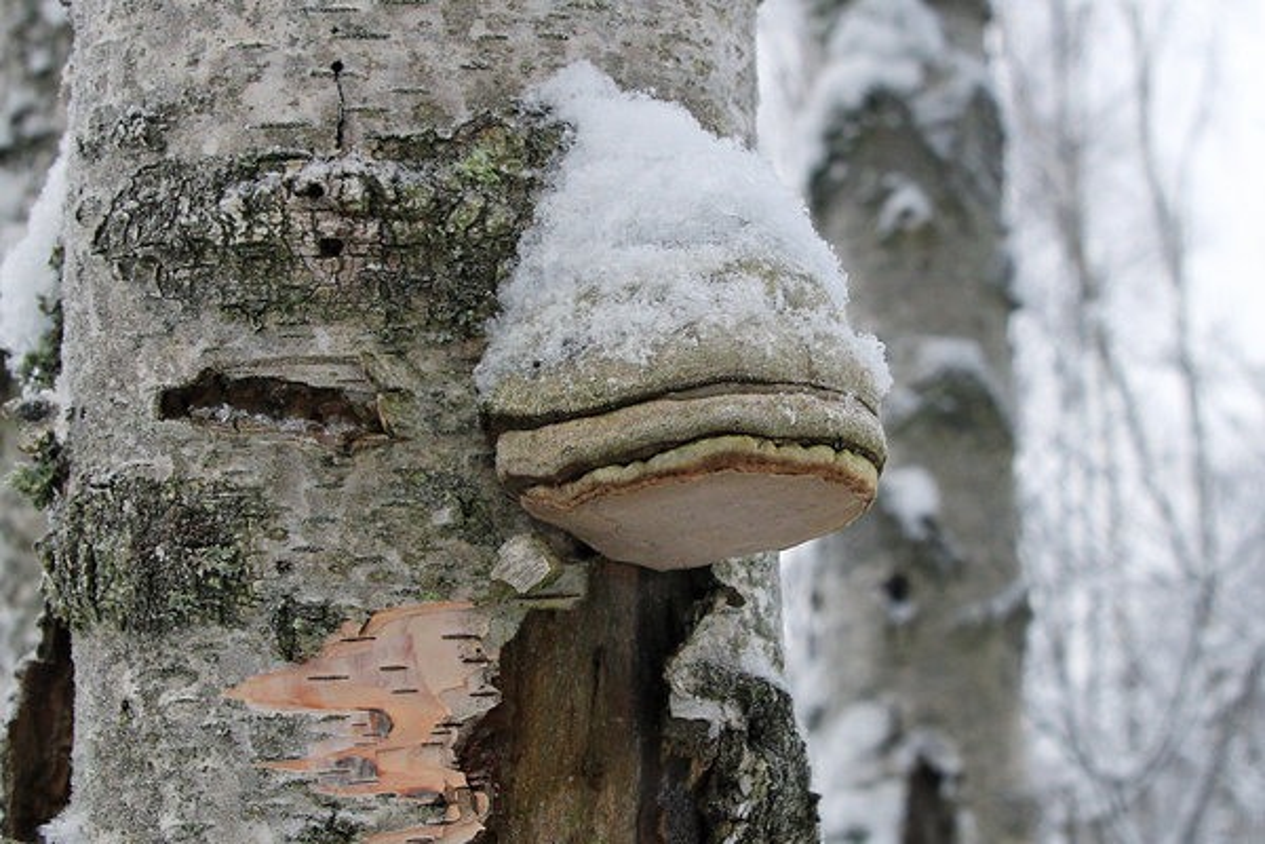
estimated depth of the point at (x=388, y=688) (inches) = 24.9
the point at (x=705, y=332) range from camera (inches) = 23.2
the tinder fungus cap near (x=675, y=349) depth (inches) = 23.2
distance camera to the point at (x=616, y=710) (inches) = 26.4
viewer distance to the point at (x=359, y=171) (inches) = 25.1
